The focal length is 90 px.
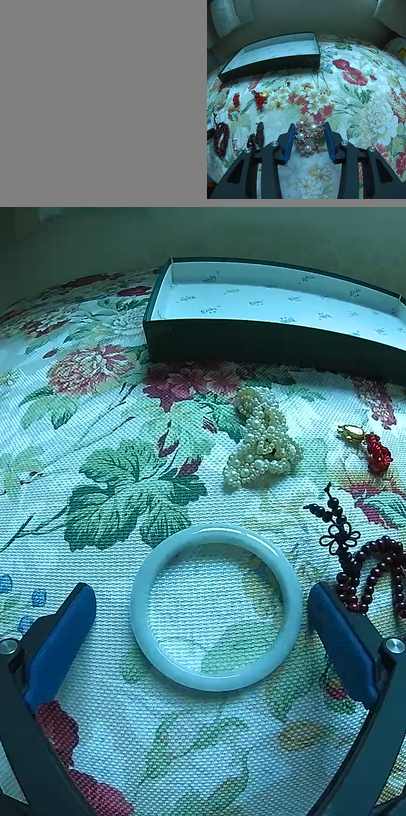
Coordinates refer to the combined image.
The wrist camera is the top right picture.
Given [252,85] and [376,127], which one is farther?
[252,85]

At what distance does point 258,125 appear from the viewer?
0.435ft

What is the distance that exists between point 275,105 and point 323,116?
84 millimetres

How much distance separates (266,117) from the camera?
0.144m

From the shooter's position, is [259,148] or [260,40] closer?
[259,148]

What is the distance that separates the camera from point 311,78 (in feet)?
0.620

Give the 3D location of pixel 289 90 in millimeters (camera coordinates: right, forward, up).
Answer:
(-31, 173, 16)

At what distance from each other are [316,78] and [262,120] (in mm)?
129

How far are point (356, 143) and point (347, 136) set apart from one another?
18 mm

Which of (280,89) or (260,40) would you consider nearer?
(280,89)

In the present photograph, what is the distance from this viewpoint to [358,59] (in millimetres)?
228

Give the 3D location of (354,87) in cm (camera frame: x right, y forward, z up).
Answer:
(9.5, 16.8, 2.4)

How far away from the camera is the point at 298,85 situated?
0.179 meters

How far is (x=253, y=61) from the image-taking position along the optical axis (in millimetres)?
259

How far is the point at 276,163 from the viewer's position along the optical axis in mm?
61

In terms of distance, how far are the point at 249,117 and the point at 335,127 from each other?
149 mm

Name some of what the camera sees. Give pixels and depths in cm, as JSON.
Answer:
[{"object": "box", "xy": [270, 63], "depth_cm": 19.3}]

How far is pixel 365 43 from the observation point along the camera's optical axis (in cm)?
37.0
